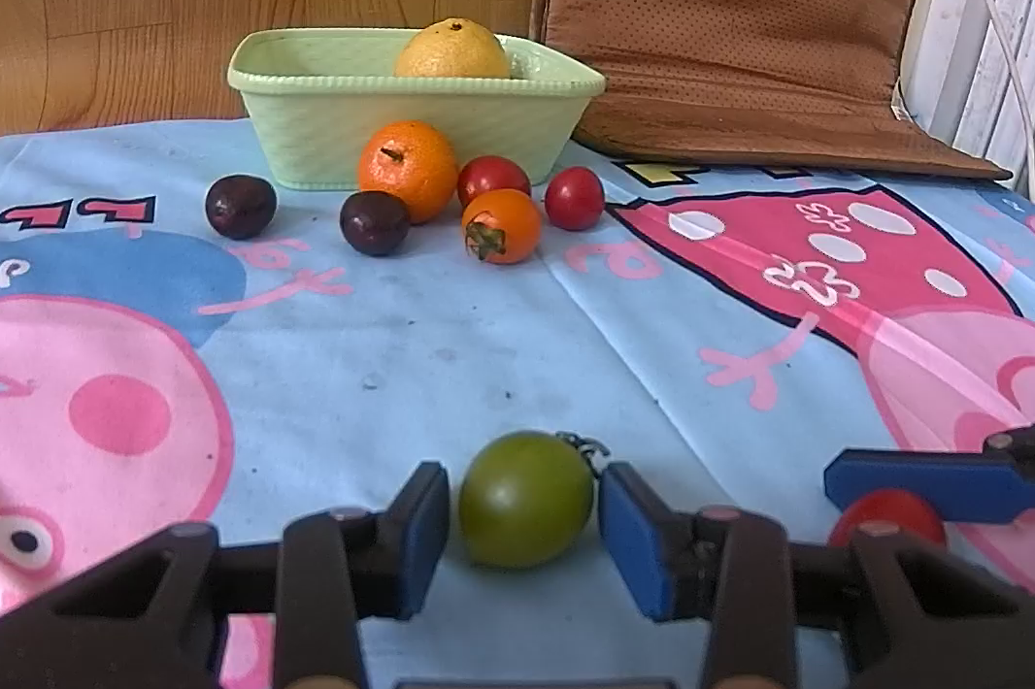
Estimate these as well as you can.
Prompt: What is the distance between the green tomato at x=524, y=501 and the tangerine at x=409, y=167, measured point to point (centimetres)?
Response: 16.6 centimetres

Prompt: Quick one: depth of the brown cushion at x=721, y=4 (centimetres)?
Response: 50.7 centimetres

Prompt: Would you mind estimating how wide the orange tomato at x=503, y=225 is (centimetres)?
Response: 2.9 centimetres

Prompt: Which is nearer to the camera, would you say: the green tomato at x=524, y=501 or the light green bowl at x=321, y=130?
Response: The green tomato

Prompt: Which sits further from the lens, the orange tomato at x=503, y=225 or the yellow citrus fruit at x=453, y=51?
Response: The yellow citrus fruit

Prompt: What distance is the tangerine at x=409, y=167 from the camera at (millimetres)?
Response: 269 millimetres

